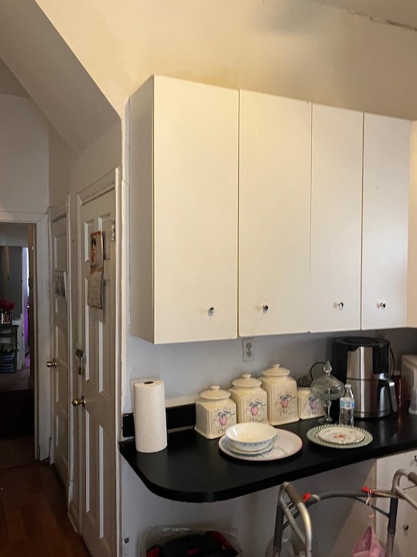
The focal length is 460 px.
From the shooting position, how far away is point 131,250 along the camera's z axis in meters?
1.86

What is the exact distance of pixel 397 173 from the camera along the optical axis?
208cm

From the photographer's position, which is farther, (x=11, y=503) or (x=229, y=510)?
(x=11, y=503)

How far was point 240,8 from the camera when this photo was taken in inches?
80.2

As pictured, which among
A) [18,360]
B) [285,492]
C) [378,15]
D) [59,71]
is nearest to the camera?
[285,492]

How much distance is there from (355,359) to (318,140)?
978 mm

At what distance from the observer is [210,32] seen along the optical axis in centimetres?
199

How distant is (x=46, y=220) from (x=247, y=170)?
219 cm

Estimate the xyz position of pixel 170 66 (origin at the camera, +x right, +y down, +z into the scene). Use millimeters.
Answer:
(-157, -883, 1923)

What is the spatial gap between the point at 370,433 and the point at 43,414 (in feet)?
8.66

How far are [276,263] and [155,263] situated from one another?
0.50 m

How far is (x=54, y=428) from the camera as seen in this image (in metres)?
3.48

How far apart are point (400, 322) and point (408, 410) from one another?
44 cm

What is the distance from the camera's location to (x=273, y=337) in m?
2.18

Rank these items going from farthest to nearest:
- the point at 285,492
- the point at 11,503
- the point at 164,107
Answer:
the point at 11,503
the point at 164,107
the point at 285,492

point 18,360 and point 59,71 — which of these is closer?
point 59,71

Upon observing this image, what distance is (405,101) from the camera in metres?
2.46

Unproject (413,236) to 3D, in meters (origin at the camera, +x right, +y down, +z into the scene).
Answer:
(0.95, -0.19, 2.12)

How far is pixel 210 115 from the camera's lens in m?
1.70

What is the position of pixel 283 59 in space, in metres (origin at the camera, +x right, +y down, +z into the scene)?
(0.35, -1.03, 2.15)

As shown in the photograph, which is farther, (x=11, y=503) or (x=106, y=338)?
(x=11, y=503)

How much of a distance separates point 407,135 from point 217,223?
1067 mm

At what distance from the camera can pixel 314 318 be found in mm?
1921
